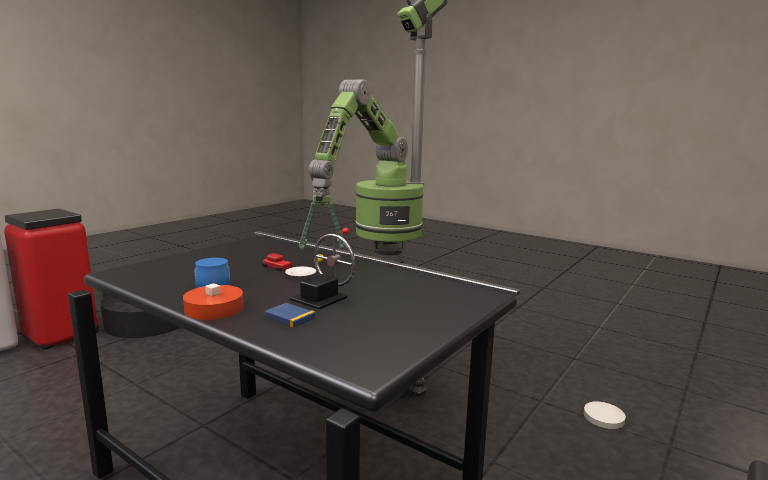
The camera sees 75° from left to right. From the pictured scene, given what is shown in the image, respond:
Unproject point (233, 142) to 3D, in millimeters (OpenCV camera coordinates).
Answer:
(-2170, -1406, 7266)

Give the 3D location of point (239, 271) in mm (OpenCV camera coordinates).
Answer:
(-570, 124, 1986)

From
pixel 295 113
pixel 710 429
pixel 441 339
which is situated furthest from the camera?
pixel 295 113

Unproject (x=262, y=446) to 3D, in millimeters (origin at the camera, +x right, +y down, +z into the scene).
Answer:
(-540, 917, 2239)

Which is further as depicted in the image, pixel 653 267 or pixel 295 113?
pixel 295 113

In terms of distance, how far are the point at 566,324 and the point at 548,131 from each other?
10.171 ft

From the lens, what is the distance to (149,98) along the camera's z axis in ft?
20.250

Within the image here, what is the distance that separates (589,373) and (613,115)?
363.2 centimetres

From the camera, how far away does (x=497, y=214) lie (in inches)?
258.83

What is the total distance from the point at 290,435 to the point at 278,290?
89.9 centimetres

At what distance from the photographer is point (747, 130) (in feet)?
16.009

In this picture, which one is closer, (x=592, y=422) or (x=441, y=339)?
(x=441, y=339)

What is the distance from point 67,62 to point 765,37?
22.842ft

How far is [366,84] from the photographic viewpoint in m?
2.120

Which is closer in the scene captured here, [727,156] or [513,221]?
[727,156]

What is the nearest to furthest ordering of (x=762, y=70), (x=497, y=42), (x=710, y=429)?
(x=710, y=429)
(x=762, y=70)
(x=497, y=42)

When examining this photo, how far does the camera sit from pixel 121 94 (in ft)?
19.345

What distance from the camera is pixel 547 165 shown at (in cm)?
607.5

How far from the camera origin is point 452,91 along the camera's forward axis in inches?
260.92

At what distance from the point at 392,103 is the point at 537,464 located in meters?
5.855

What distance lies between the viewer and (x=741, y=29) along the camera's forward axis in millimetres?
4765

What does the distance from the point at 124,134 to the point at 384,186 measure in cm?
481.1

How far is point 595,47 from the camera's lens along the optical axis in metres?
5.529
